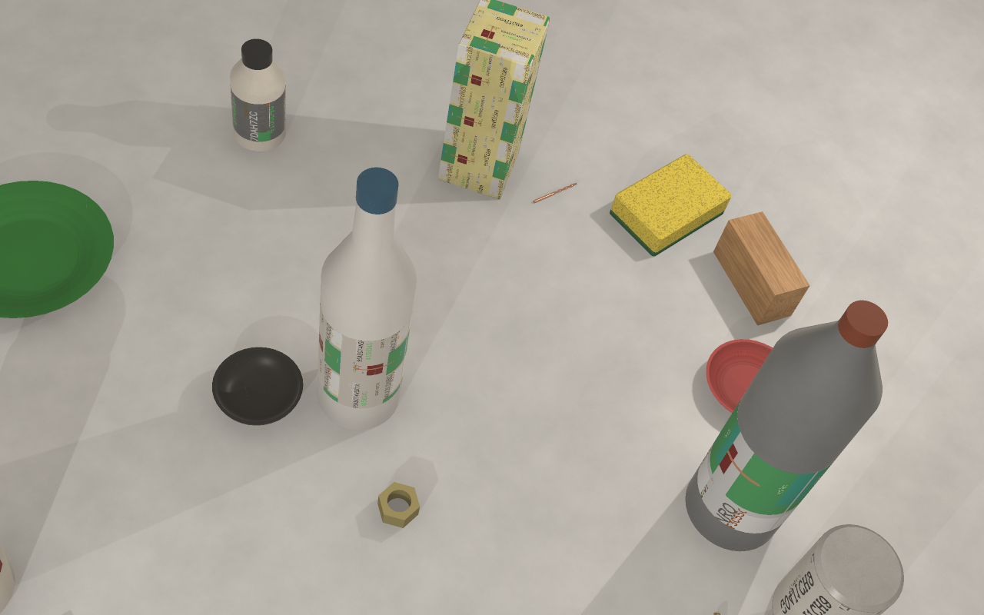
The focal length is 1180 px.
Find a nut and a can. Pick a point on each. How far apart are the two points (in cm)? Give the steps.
Nut: pixel (403, 494), depth ≈ 103.0 cm
Can: pixel (842, 576), depth ≈ 93.3 cm
Difference across the image ≈ 35.8 cm
Depth difference = 103.0 − 93.3 = 9.7 cm
Straight-line distance = √(difference across the image² + depth difference²) = √(35.8² + 9.7²) = 37.1 cm
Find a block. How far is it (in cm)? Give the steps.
Position in the image: (760, 268)
Edge pixels: (731, 219), (789, 315)
Span in the image = √((789 − 731)² + (315 − 219)²) = 112 px
Physical span ≈ 11.4 cm
Depth = focal length × physical span ÷ span in the image = 1180 × 11.4 ÷ 112 = 120.1 cm
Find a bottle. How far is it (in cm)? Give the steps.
Position in the image: (365, 311)
Edge pixels: (321, 296), (413, 300)
Span in the image = √((413 − 321)² + (300 − 296)²) = 92 px
Physical span ≈ 7.3 cm
Depth = focal length × physical span ÷ span in the image = 1180 × 7.3 ÷ 92 = 93.6 cm
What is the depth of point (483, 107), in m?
1.147
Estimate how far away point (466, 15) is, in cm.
140.0
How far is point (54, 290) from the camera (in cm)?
110.2
